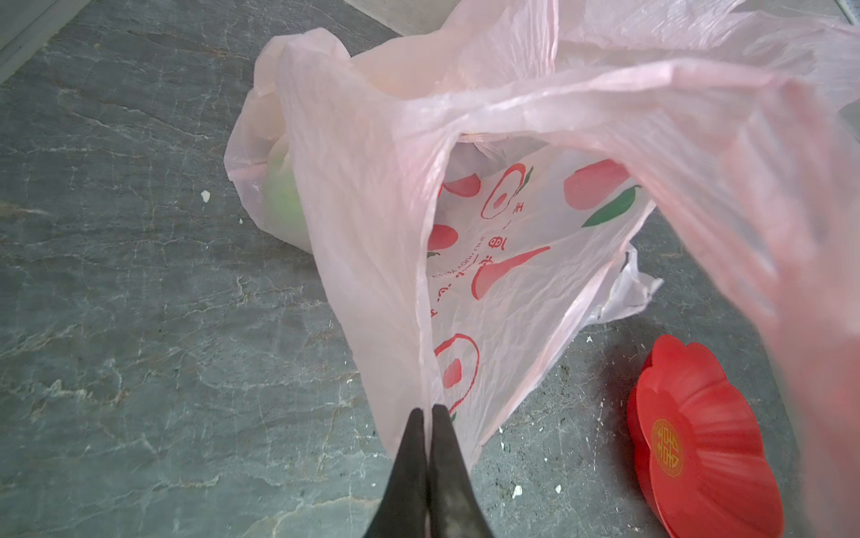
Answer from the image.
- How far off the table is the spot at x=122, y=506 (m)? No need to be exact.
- It's 0.00 meters up.
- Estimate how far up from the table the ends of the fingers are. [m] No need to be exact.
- I'd estimate 0.18 meters.
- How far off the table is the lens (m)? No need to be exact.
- The camera is at 0.28 meters.
